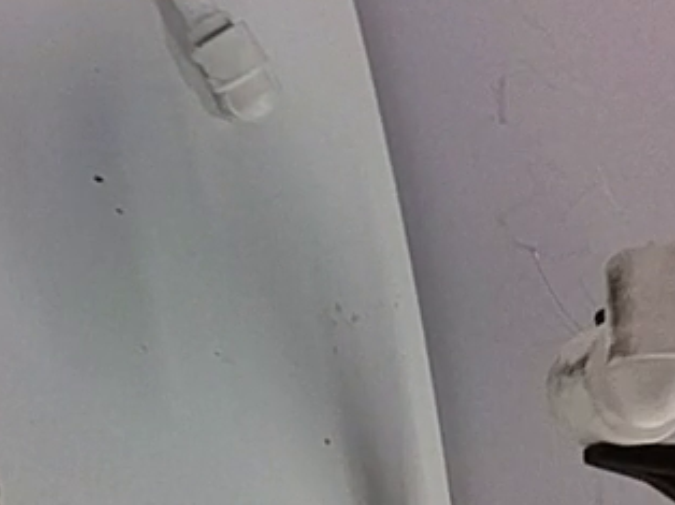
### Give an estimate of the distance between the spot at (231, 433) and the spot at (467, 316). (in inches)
about 13.4 inches

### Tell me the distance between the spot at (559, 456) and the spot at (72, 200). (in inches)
about 20.4 inches

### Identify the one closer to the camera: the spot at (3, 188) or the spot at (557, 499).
the spot at (3, 188)

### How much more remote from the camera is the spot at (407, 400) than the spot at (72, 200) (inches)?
about 11.4 inches

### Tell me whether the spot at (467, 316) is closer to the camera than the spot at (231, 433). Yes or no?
no

